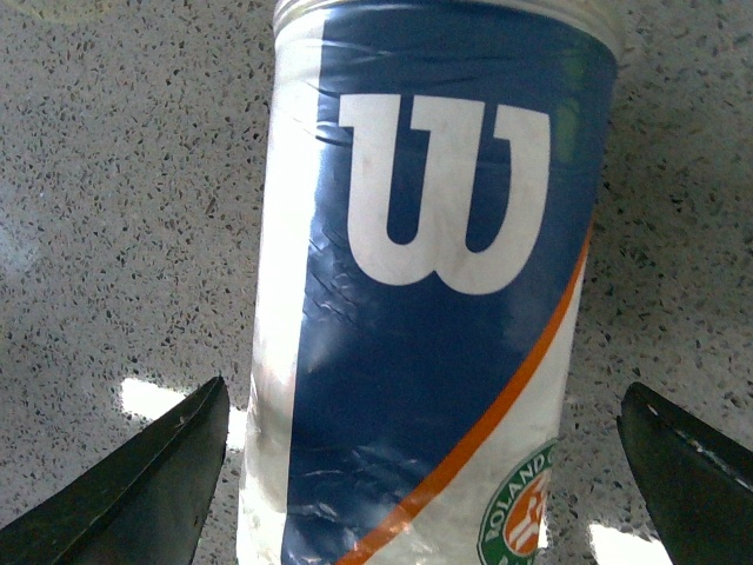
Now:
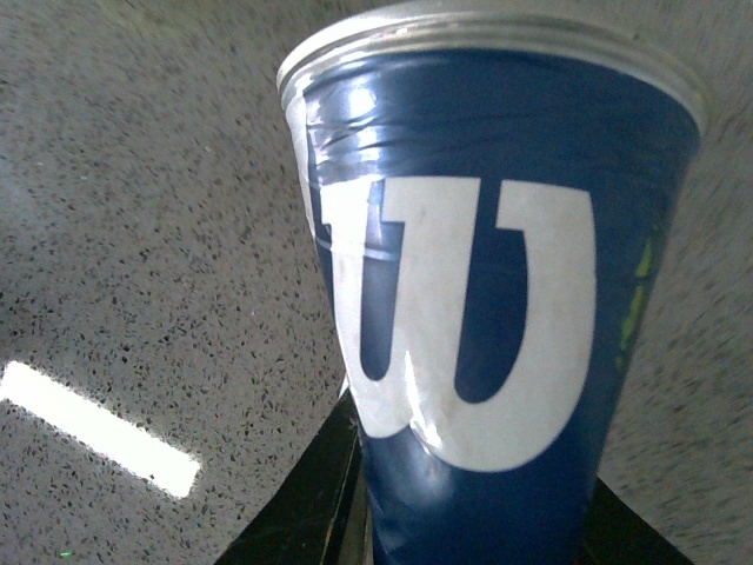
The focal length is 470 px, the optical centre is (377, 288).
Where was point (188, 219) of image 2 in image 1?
[150, 207]
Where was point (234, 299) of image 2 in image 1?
[218, 281]
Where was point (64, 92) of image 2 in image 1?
[4, 111]
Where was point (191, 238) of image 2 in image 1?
[158, 227]
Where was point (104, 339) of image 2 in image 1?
[111, 355]
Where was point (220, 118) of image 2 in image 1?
[148, 84]
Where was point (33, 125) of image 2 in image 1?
out of view
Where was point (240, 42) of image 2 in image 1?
out of view
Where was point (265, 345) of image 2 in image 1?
hidden
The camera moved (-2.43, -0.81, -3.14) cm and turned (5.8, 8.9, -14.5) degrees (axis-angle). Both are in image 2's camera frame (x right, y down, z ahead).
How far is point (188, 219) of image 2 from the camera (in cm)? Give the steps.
Match in image 1: (150, 207)
Lens distortion: small
With the camera's turn undone = (150, 207) rotated by (-5.8, -8.9, 14.5) degrees = (83, 183)
Disparity in x = 83 - 188 = -105 px
Pixels from centre = 83 - 377 = -294 px
Depth = (focal length * move right - pixels from centre * move ahead) / disparity = (470 * (-2.43) - (-294) * (-3.14)) / (-105) = (-1142.1 - 923.16) / (-105) = -2065.26 / (-105) = 19.7 cm
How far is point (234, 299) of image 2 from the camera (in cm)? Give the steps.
Match in image 1: (218, 281)
Lens distortion: small
With the camera's turn undone = (218, 281) rotated by (-5.8, -8.9, 14.5) degrees = (134, 277)
Disparity in x = 134 - 234 = -100 px
Pixels from centre = 134 - 377 = -243 px
Depth = (focal length * move right - pixels from centre * move ahead) / disparity = (470 * (-2.43) - (-243) * (-3.14)) / (-100) = (-1142.1 - 763.02) / (-100) = -1905.12 / (-100) = 19.1 cm
